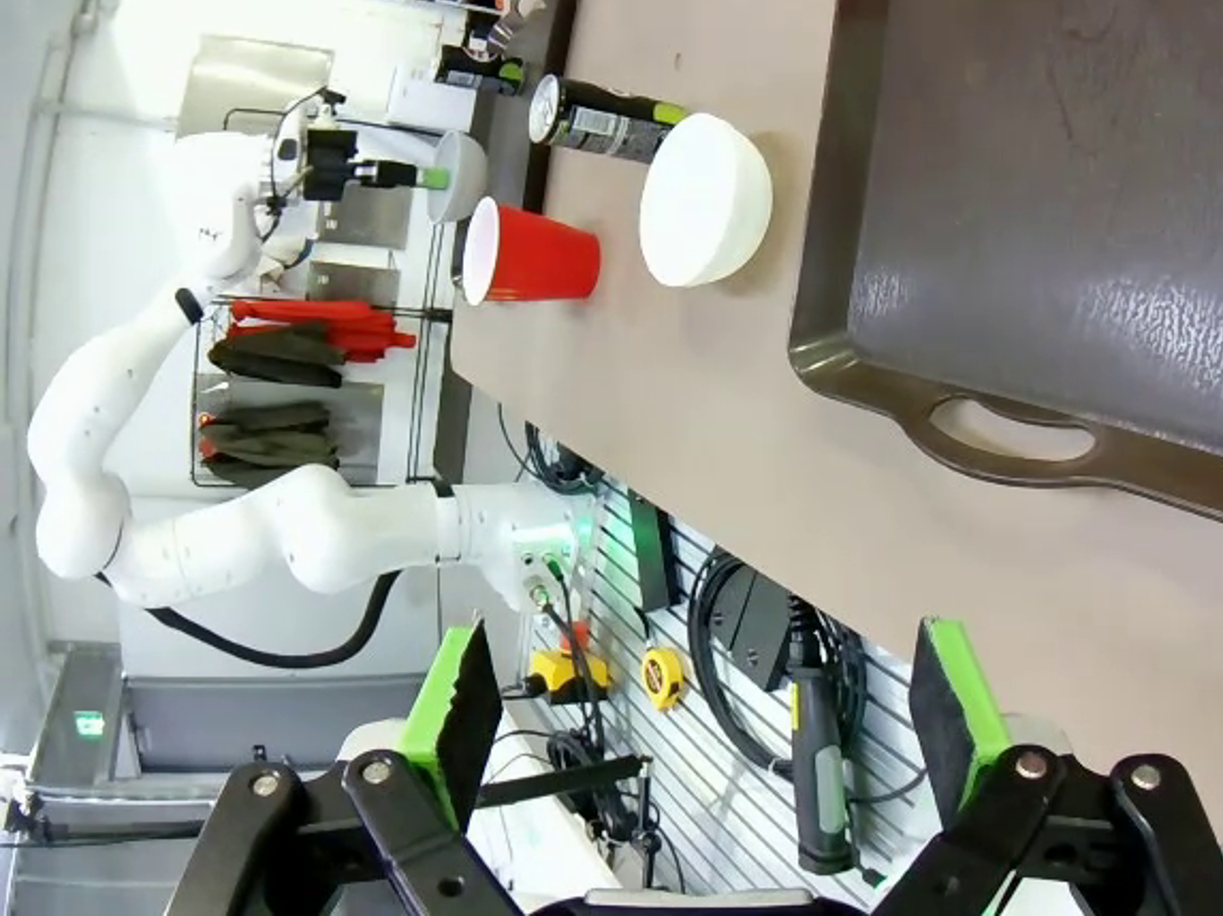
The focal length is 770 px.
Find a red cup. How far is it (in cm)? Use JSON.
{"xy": [523, 255], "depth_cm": 65.0}
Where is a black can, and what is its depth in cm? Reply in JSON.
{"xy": [581, 116], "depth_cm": 52.8}
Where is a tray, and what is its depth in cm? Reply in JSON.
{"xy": [1083, 216], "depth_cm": 29.2}
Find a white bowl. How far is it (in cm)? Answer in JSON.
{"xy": [709, 184], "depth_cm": 45.9}
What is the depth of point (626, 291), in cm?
65.6
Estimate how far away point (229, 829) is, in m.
0.076
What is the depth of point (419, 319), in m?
4.156
